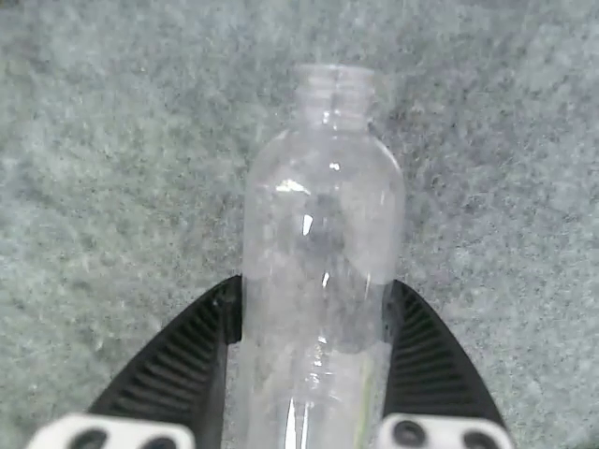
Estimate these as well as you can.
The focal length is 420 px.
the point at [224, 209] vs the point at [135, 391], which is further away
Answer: the point at [224, 209]
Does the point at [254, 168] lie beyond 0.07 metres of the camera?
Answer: yes
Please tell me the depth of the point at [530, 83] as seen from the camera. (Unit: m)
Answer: 0.173 metres
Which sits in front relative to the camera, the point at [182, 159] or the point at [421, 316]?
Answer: the point at [421, 316]
